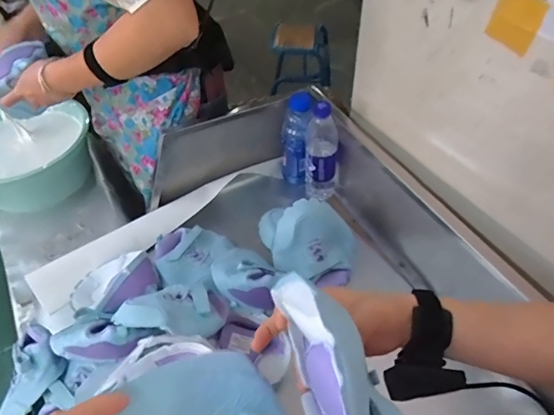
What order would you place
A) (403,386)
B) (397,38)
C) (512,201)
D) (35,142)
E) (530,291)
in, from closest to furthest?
1. (403,386)
2. (530,291)
3. (512,201)
4. (397,38)
5. (35,142)

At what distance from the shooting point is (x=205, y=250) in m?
0.799

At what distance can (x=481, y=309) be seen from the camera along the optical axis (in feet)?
1.343

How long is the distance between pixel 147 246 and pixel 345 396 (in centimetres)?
63.1

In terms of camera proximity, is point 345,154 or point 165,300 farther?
point 345,154

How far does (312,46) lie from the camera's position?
209.5cm

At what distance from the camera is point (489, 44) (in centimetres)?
53.5

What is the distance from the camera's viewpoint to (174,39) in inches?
25.23

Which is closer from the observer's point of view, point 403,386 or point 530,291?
point 403,386

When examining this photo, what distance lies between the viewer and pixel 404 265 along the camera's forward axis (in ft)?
2.637

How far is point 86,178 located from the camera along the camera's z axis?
3.278 ft

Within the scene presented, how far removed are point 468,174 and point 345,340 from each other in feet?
1.587

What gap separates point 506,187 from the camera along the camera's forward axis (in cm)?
59.4

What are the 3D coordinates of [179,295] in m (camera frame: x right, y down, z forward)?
(-0.149, 0.135, 0.649)

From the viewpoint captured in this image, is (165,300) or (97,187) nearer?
(165,300)

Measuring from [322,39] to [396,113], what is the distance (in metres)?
1.665

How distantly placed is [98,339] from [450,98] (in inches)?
23.34

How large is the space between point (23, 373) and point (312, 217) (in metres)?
0.509

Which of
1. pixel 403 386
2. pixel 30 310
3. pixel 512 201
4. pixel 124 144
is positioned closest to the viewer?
pixel 403 386

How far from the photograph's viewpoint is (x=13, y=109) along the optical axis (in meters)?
0.816

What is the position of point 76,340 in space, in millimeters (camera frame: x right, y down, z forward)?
(-271, 180, 571)

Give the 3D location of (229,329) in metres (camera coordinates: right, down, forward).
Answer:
(-0.075, 0.193, 0.665)

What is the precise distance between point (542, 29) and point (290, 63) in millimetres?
1732
